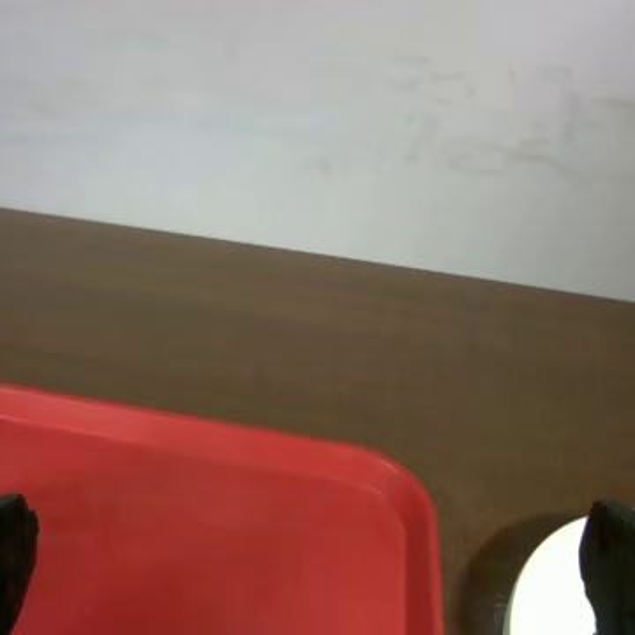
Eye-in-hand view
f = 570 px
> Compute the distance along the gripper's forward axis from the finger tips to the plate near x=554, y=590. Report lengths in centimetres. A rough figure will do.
12 centimetres.
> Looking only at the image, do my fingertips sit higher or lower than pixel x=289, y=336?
Lower.
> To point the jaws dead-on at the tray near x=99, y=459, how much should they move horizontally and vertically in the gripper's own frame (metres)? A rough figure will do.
Left by 0.12 metres / down by 0.14 metres.
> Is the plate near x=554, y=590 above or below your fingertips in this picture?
Below.
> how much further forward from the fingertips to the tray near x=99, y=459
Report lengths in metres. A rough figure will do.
0.19 metres.
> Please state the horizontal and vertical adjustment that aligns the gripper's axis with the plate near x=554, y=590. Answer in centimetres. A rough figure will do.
Right by 11 centimetres / down by 15 centimetres.
